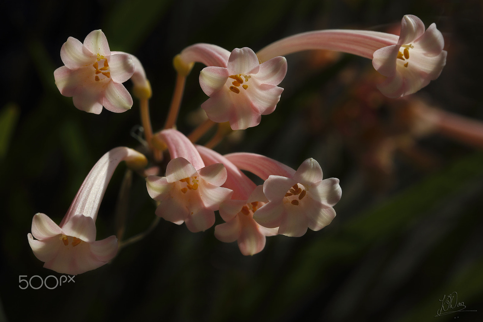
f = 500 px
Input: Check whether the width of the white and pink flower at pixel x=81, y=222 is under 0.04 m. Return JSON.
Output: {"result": true}
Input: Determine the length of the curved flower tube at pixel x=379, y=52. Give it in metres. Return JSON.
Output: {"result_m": 0.046}
